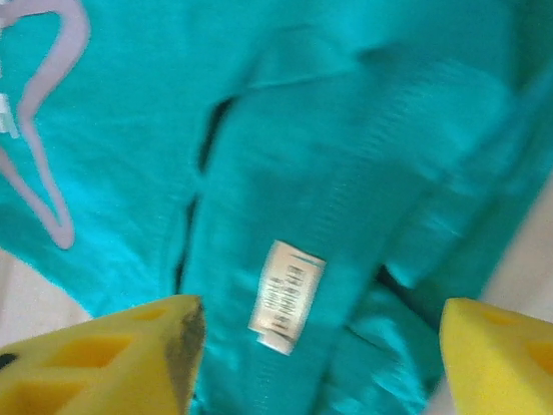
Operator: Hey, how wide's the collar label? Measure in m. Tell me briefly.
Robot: 0.018m or so.
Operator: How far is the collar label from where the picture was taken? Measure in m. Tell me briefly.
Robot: 0.131m, roughly.
